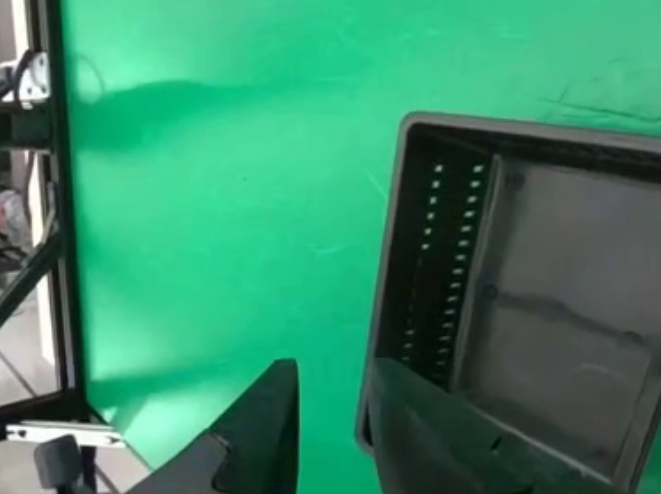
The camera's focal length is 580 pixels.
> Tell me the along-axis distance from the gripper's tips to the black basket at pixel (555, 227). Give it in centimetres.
around 14.6 cm
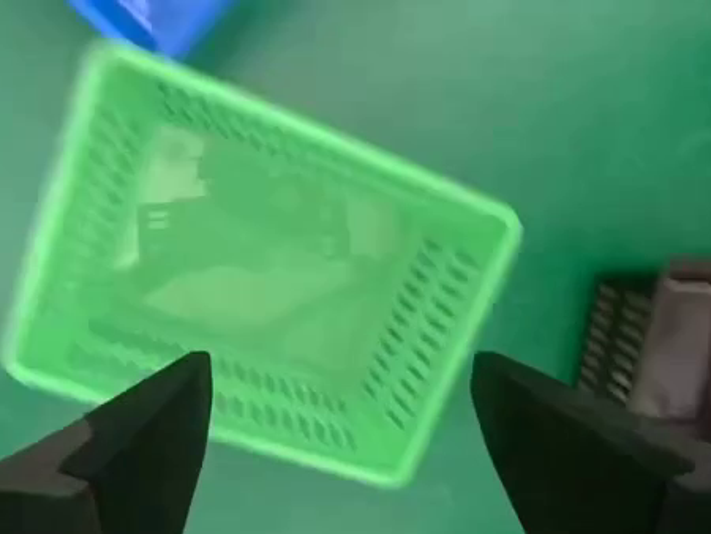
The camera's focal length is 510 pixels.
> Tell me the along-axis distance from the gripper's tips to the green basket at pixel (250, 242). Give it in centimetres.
around 12.3 cm
